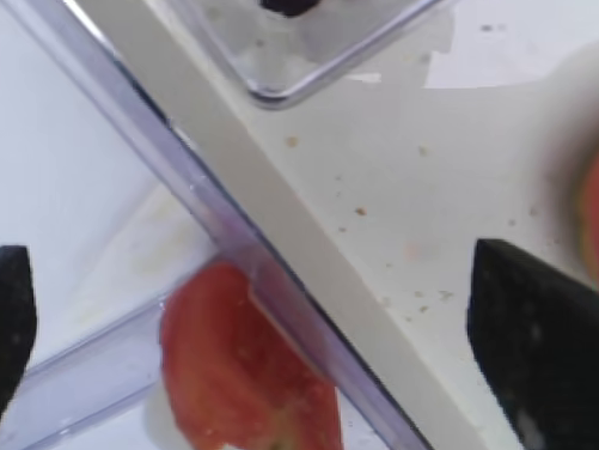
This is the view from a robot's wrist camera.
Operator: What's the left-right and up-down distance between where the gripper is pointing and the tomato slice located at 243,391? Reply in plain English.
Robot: To face the tomato slice located at 243,391 head-on, the hand should translate 2 mm left and 53 mm down.
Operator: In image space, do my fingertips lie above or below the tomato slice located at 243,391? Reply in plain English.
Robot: The fingertips appear above the tomato slice located at 243,391 in the image.
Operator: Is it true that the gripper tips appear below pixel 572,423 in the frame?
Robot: No.
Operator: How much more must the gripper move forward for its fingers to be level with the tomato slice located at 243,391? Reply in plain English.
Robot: The axial distance from the jaws to the tomato slice located at 243,391 is 25 mm.
